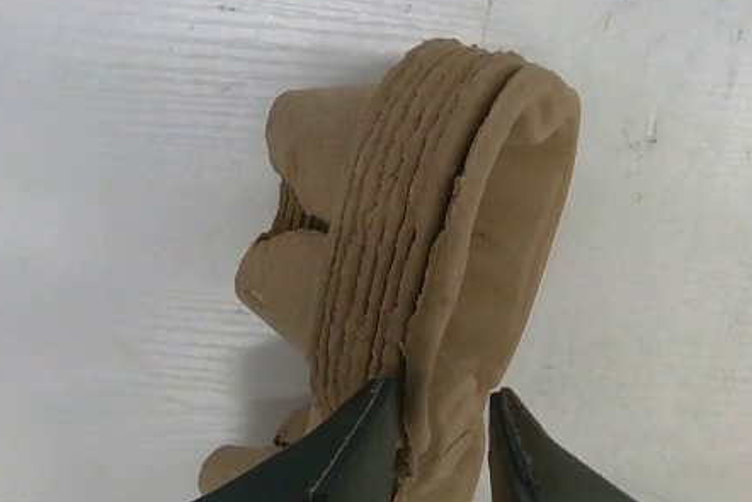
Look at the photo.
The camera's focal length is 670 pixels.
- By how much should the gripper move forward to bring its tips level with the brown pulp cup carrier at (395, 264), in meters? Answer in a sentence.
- The remaining forward travel before the fingers are even with the brown pulp cup carrier at (395, 264) is 0.022m.
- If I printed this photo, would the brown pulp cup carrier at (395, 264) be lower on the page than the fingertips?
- No.
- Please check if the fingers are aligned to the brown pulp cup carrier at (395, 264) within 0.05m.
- Yes
